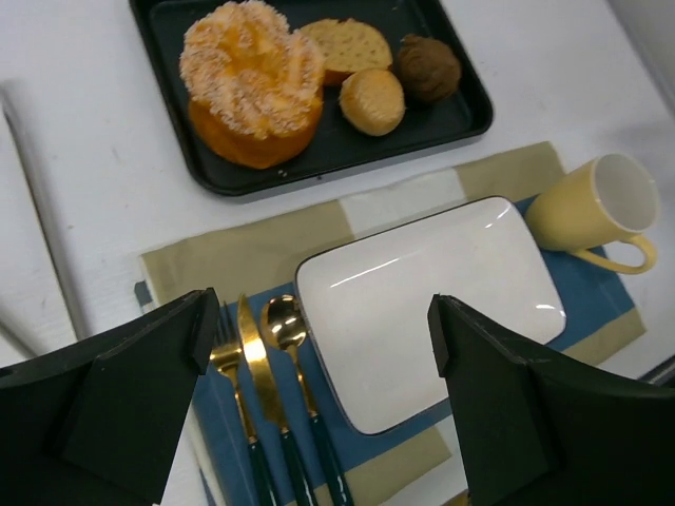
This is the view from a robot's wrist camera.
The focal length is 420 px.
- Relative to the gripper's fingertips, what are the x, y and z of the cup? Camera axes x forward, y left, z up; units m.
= (0.234, -0.233, 0.052)
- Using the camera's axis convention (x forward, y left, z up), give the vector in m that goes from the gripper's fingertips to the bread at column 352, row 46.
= (0.277, -0.022, 0.234)
